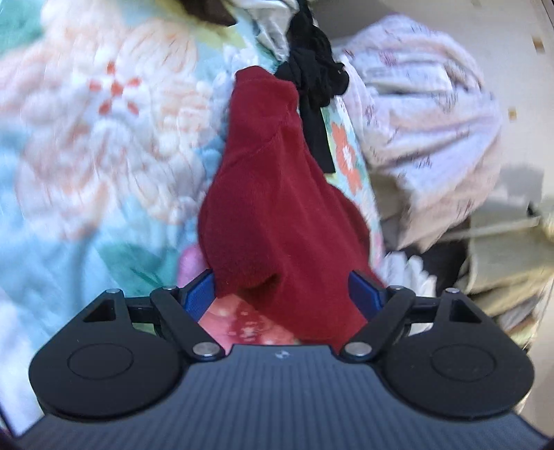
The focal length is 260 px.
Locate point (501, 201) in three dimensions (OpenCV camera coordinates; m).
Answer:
(1.269, -0.076, 1.081)

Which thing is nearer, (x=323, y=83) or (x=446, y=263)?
(x=323, y=83)

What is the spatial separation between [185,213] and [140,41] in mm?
115

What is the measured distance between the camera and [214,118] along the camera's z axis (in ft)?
0.58

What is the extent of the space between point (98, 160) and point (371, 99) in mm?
746

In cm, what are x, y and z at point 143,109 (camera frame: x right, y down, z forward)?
(-7.7, -5.9, 12.2)

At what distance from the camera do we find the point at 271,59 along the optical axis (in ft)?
0.94

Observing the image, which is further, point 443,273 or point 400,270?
point 443,273

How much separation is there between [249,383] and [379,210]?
3.455 ft

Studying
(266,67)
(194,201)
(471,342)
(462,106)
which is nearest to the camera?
(471,342)

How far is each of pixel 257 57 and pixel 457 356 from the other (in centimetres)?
30.2

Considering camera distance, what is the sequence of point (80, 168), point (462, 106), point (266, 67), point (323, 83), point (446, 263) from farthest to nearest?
point (446, 263) → point (462, 106) → point (323, 83) → point (266, 67) → point (80, 168)

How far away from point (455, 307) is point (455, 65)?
104.9cm

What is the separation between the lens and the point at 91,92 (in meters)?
0.09

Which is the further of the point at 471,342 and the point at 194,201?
the point at 194,201

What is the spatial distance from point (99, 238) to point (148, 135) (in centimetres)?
6.3

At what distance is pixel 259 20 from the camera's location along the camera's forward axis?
0.27 metres

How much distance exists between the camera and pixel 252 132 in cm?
18.7

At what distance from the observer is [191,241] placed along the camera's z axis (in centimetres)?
14.6

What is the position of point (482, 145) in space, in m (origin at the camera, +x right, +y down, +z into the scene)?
(0.718, -0.249, 0.688)

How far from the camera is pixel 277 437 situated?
35mm

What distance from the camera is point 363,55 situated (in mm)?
777

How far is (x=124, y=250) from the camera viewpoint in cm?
10.5
